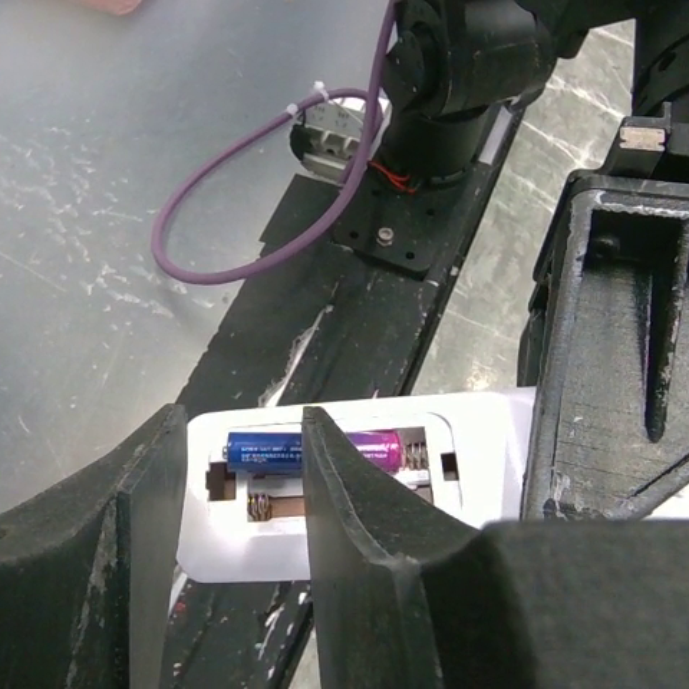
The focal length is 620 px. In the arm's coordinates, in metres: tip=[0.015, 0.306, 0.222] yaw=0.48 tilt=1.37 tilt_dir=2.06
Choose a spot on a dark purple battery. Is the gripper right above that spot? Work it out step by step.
Dark purple battery: at (260, 452)
Where the gripper would land: (243, 431)
Error right in the picture ≈ 0.004 m
Error up in the picture ≈ -0.005 m
Picture right, in the arm's axes = (cos(yaw), sin(yaw)) = (cos(0.48), sin(0.48)) = (0.887, 0.462)
Picture up, in the arm's axes = (-sin(yaw), cos(yaw)) = (-0.462, 0.887)
Move = error right × picture right + error up × picture up = 0.004 × (0.887, 0.462) + (-0.005) × (-0.462, 0.887) = (0.006, -0.003) m
Target = tip + move = (0.015, 0.306) + (0.006, -0.003) = (0.021, 0.303) m
Distance to move = √(0.006² + (-0.003)²) = 0.007 m
Lined up (within 0.02 m)? 0.007 < 0.02, so yes
